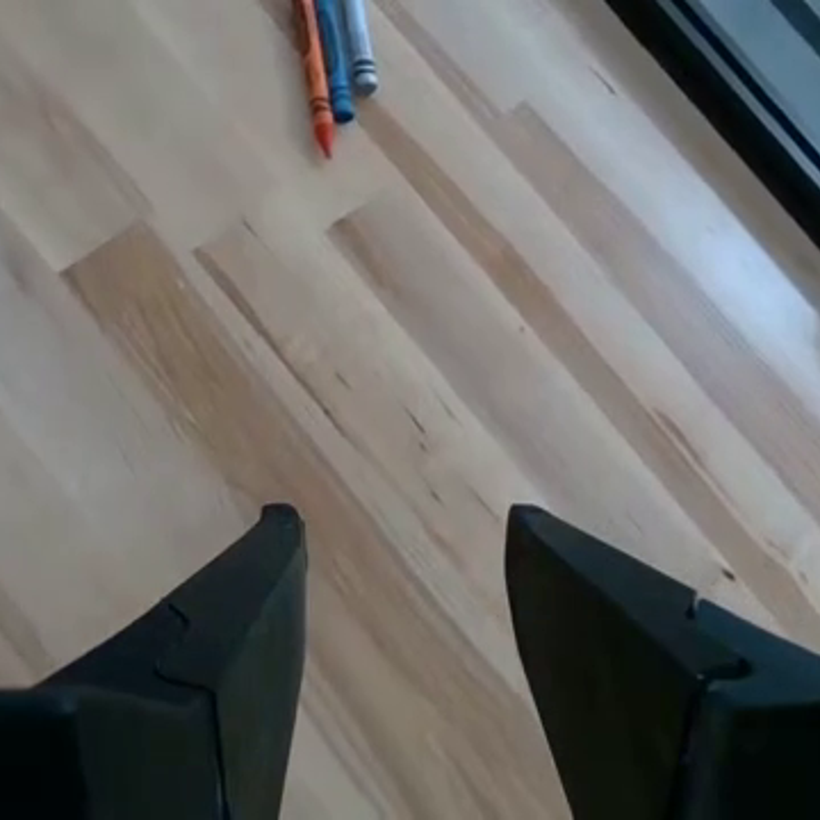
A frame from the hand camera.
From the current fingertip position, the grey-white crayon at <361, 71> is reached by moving 0.2in left, 3.1in up and 9.3in forward.
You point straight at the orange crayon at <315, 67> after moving 0.9in left and 3.2in up.
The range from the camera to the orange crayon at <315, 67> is 11.7in.
